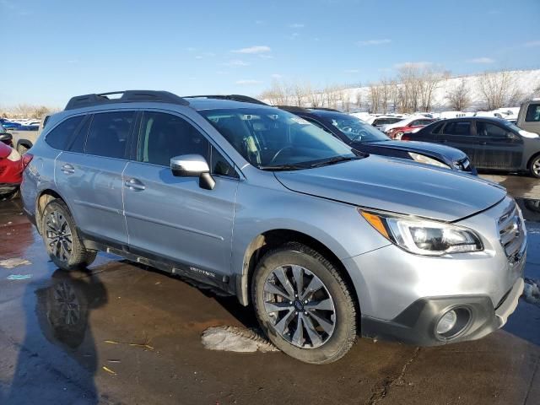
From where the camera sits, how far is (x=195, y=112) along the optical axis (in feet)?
12.1

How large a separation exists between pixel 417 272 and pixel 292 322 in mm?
1002

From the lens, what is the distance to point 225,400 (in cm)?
270

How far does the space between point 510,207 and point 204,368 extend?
2.34m

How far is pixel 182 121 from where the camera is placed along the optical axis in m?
3.73

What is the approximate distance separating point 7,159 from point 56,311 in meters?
6.17

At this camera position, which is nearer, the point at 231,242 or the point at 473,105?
the point at 231,242

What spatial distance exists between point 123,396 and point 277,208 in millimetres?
1503

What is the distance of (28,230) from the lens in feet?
22.6

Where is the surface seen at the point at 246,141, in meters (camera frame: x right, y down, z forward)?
(-0.18, -0.48, 3.54)

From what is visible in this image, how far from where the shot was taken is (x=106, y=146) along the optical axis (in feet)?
14.1

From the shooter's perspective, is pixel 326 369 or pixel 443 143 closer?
pixel 326 369

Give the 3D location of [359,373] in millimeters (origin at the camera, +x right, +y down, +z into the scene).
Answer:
(582, 1118, 2932)

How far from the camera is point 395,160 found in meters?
3.94

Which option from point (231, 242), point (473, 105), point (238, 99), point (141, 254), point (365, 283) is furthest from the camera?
point (473, 105)

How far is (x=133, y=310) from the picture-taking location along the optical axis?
13.1 feet

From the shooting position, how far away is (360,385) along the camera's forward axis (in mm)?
2805

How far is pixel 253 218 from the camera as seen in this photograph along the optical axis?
3.08 metres

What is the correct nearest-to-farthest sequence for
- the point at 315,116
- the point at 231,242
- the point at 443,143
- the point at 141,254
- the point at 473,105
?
the point at 231,242 < the point at 141,254 < the point at 315,116 < the point at 443,143 < the point at 473,105

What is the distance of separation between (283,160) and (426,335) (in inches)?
63.6

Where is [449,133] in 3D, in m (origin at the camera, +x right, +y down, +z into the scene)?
(4.86, -1.86, 12.15)

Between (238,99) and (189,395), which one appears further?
(238,99)

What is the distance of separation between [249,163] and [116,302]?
1.95 m
